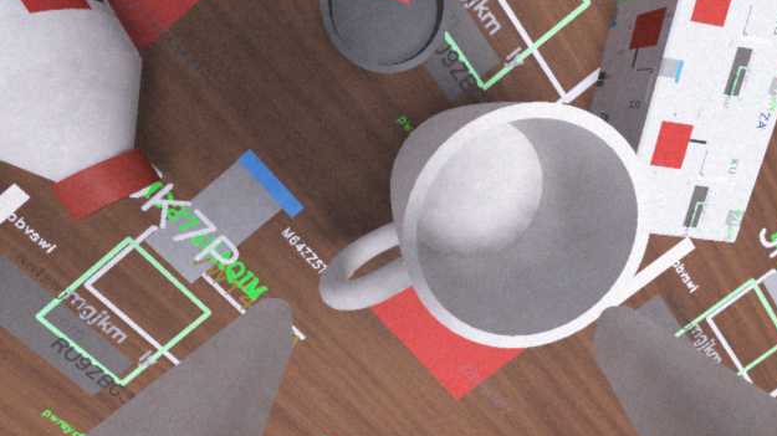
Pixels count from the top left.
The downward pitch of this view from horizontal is 74°.
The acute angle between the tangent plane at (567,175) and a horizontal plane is 88°.
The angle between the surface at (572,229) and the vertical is 2°.
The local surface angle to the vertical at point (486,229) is 90°.
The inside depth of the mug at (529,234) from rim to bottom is 6.4 cm.
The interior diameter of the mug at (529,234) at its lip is 6.9 cm.
